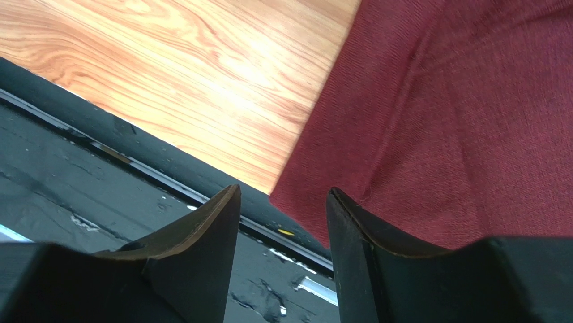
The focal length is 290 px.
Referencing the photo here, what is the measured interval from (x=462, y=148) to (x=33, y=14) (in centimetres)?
30.7

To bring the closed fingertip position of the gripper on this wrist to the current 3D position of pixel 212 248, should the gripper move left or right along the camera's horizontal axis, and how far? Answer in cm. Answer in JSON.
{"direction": "left", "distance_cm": 2.3}

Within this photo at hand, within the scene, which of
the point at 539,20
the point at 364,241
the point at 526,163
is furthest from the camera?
the point at 526,163

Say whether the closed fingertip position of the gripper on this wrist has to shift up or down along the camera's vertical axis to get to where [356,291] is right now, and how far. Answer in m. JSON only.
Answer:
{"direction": "down", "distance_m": 0.022}

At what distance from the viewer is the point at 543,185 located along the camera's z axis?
0.174 metres

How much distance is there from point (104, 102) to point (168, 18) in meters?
0.083

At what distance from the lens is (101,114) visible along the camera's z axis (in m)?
0.225

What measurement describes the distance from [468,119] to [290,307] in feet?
0.627

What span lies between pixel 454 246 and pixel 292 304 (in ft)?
0.429

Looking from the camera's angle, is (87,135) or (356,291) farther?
(87,135)

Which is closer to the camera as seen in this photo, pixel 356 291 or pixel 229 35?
pixel 356 291

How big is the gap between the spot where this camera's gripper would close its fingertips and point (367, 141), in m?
0.073

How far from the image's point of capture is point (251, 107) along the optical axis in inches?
7.70

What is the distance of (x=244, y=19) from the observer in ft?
0.586

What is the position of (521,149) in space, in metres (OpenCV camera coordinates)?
(0.142, -0.007, 0.170)

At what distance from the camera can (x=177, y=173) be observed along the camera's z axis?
0.233m

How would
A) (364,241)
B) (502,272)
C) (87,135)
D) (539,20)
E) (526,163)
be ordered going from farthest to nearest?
(87,135)
(526,163)
(539,20)
(364,241)
(502,272)

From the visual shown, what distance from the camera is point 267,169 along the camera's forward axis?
20.8 cm

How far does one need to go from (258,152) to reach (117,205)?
0.135 metres

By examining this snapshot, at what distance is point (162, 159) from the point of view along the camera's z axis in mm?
231

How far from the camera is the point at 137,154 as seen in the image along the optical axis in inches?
9.29

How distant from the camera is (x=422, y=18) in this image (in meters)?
0.159

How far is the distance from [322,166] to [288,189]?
0.030 m

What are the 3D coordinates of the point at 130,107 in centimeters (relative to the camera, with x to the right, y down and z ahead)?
(-11.4, -3.9, 21.4)

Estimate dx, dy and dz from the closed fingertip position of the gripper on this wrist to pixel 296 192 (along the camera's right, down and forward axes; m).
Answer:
(0.010, 0.006, 0.059)

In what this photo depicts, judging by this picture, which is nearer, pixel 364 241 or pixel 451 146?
pixel 364 241

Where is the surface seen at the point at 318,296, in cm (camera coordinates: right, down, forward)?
(2.8, 10.8, 23.0)
